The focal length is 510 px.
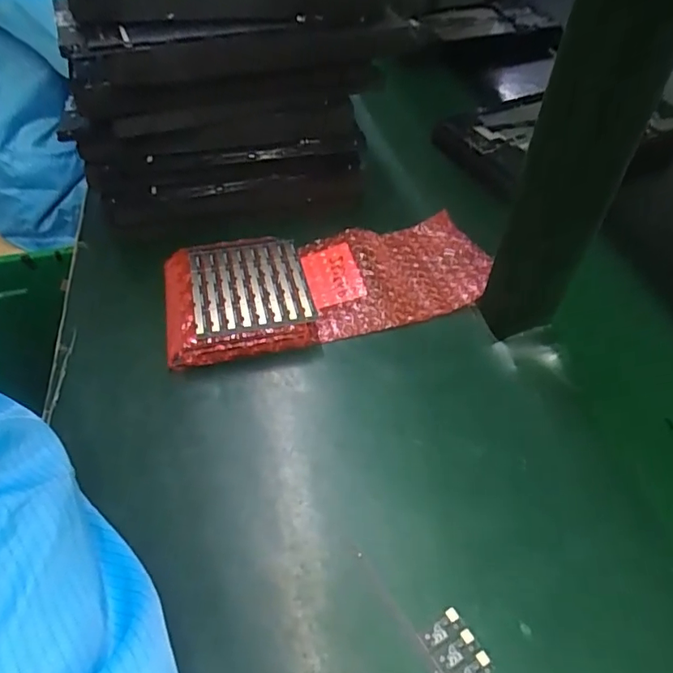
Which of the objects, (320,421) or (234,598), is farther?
(320,421)

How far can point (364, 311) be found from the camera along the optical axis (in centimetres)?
41.6

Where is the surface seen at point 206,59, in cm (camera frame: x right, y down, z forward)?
(-10.4, -21.9, 40.5)

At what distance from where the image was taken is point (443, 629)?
27.0 cm

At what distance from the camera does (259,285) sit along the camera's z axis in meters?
0.417

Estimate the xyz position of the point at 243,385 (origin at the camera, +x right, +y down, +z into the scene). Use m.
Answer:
(-0.070, 0.037, 0.375)

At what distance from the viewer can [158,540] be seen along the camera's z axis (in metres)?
0.295

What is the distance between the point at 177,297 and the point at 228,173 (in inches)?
5.06

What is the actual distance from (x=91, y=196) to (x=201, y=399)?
0.231 metres

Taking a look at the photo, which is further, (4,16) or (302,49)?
(4,16)

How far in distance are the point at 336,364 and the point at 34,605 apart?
0.779 ft

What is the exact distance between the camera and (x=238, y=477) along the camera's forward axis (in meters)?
0.329

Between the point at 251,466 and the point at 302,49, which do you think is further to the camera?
the point at 302,49

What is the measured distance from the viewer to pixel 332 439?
0.346 meters

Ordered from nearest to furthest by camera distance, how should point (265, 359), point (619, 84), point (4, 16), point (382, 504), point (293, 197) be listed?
point (619, 84)
point (382, 504)
point (265, 359)
point (293, 197)
point (4, 16)

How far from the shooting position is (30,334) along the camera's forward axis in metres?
0.713

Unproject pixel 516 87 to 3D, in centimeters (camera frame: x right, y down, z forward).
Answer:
(30.3, -41.9, 88.5)

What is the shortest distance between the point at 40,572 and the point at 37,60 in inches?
29.51

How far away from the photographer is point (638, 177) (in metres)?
0.633

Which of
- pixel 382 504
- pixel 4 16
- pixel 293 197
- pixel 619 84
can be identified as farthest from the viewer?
pixel 4 16

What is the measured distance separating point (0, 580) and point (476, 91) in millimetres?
887

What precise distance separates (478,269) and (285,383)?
0.194 metres

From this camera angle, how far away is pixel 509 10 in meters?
0.850
